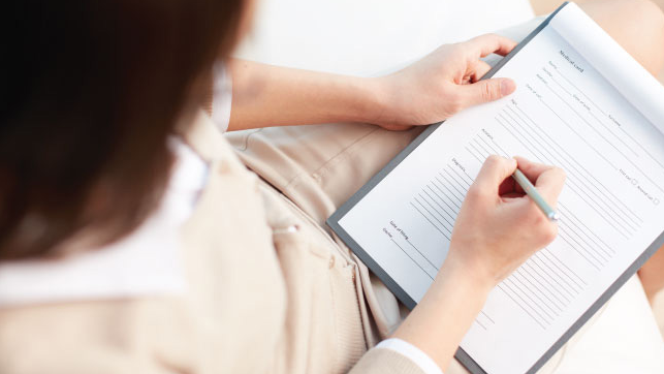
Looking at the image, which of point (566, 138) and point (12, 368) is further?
point (566, 138)

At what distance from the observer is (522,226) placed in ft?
1.83

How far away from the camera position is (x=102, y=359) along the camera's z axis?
0.35 meters

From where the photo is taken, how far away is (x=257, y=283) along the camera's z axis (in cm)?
44

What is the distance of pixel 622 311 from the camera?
28.5 inches

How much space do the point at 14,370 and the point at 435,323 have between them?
0.36 metres

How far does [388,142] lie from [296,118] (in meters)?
0.12

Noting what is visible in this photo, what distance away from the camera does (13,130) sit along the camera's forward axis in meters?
0.26

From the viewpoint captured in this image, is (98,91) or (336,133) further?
(336,133)

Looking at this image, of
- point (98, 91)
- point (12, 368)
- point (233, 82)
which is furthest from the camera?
point (233, 82)

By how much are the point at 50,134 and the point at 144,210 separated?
0.08m

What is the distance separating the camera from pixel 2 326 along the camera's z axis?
1.08 feet

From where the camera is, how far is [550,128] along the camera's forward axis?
661 millimetres

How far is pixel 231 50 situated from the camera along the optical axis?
12.4 inches

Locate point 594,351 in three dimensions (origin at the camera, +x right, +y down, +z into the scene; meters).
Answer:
(0.33, 0.21, 0.69)

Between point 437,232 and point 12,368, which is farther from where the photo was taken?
point 437,232

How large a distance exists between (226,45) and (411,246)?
1.32 ft

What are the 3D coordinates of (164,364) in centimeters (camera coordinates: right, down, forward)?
(-12, 12, 39)

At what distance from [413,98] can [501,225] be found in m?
0.19

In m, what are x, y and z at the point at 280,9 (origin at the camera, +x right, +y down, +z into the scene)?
(-0.08, -0.28, 0.87)

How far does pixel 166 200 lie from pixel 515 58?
487 mm

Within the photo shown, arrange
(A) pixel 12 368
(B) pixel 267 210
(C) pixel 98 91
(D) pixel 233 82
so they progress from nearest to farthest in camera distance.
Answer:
1. (C) pixel 98 91
2. (A) pixel 12 368
3. (B) pixel 267 210
4. (D) pixel 233 82

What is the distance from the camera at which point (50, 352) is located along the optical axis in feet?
1.11
